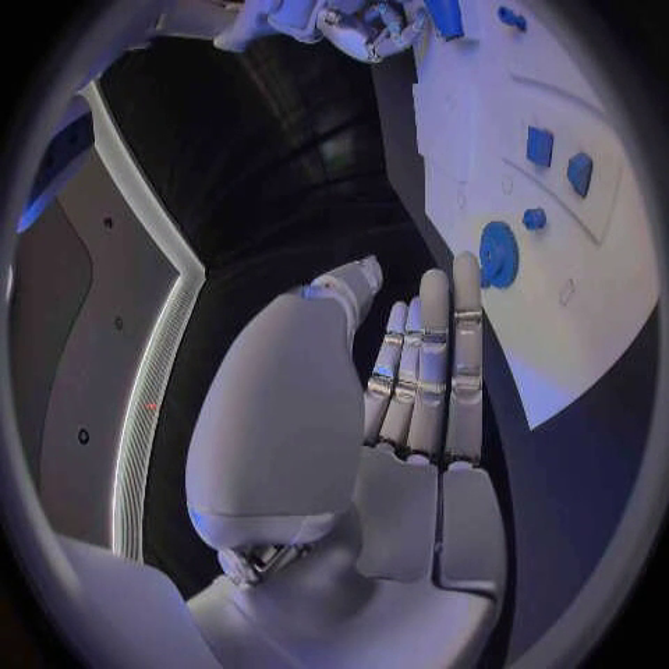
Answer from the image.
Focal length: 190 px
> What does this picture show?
A wrist camera view of a light-coloured robotic hand beside a pale surface with several small blue objects on it.
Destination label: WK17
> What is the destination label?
The destination label is WK17.
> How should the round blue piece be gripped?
Gently, by its outer rim.
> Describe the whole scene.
A light grey robotic hand with jointed fingers fills the middle and bottom of a round, dark-edged view. To the upper right, a pale surface holds several small blue objects, including a round one and blocky ones. Part of another robotic hand is at the top, and a dark panel with a pale ridged edge is on the left.
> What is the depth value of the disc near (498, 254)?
15.4 cm.
